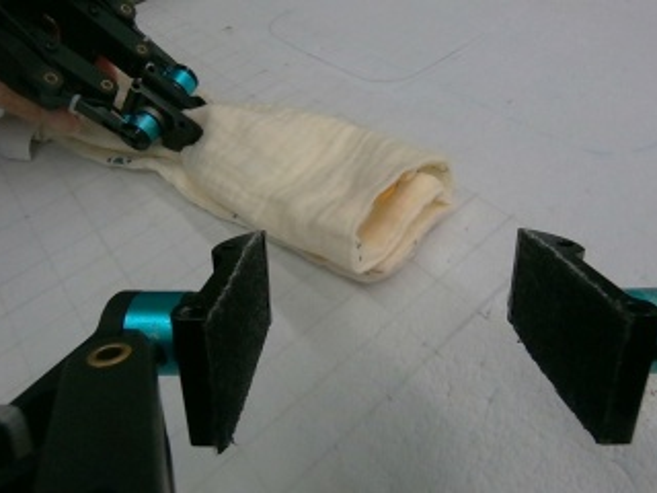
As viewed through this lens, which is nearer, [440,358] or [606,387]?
[606,387]

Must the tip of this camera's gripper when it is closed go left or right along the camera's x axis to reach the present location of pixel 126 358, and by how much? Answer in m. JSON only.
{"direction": "left", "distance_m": 0.041}

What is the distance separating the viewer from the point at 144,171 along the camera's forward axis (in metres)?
0.247

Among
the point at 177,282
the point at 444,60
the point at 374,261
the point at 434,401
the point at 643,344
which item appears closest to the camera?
the point at 643,344

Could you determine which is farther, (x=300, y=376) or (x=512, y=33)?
(x=512, y=33)

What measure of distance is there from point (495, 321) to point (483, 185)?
7.2 centimetres

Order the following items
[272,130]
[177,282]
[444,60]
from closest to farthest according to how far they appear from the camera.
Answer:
1. [177,282]
2. [272,130]
3. [444,60]

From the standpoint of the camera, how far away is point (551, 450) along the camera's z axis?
132mm

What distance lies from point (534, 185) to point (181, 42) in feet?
0.924

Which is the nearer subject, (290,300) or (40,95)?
(290,300)

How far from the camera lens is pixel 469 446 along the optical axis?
136mm

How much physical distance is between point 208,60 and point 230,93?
5.2 centimetres

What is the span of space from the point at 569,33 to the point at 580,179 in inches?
5.53

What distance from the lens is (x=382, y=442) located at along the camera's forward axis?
14.1 centimetres

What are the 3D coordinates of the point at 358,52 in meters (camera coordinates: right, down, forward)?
(0.020, -0.131, 0.300)

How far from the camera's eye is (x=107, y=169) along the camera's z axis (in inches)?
9.94

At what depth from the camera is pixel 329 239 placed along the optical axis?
0.568 feet

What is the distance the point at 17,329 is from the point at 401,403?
6.34 inches

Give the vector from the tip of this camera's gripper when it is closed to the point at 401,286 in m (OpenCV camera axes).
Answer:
(0.016, 0.010, 0.065)

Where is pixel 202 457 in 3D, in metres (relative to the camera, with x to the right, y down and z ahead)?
(-0.041, 0.068, 0.146)

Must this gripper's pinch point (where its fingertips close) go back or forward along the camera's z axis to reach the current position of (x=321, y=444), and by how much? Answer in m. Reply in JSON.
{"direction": "forward", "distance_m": 0.031}

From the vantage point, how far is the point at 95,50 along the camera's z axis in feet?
0.753

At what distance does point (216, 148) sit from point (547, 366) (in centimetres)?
18.1

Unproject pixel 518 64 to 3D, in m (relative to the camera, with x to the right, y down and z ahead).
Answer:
(0.116, -0.111, 0.267)

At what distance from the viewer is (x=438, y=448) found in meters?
0.138

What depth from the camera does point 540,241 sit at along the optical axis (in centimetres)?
9.1

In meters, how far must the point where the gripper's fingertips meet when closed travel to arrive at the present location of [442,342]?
0.062
